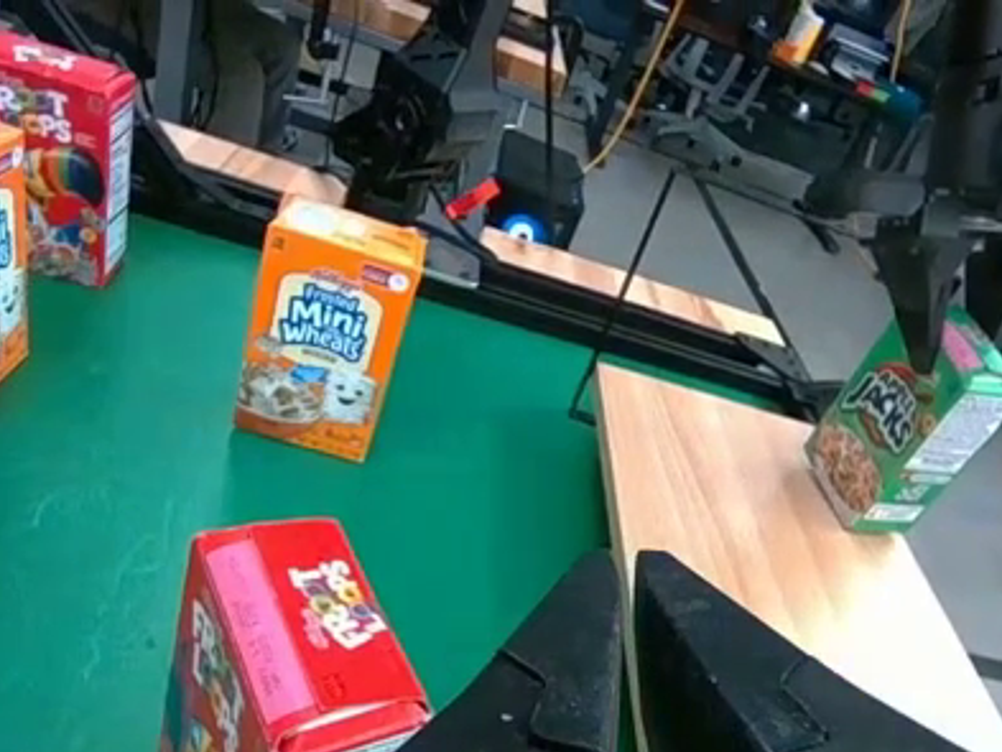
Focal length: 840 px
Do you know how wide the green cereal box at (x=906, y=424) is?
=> 3.3 in
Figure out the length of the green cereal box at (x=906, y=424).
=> 5.0 in
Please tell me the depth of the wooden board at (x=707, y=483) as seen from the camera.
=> 19.1 in
